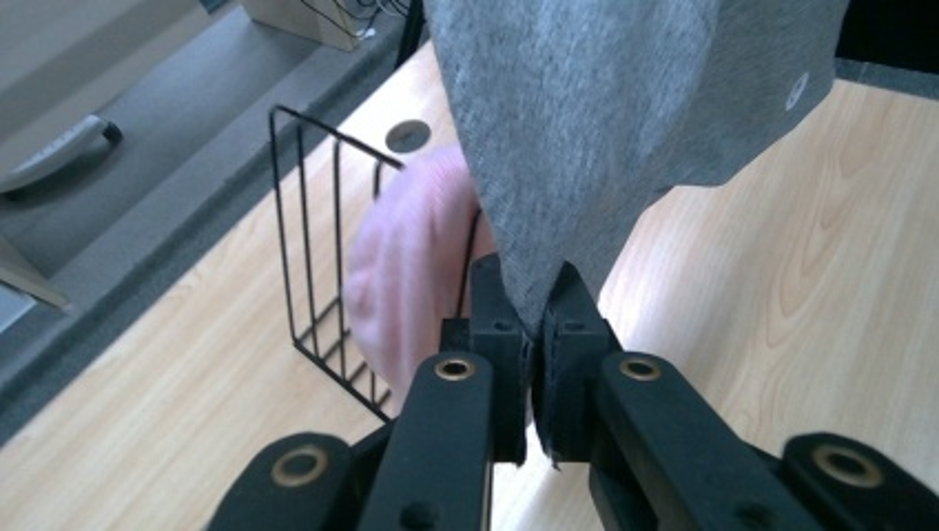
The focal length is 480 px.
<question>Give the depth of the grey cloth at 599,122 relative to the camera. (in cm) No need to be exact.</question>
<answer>9</answer>
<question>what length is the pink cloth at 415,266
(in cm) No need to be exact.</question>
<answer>12</answer>
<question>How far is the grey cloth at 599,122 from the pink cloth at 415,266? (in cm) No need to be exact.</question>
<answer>13</answer>
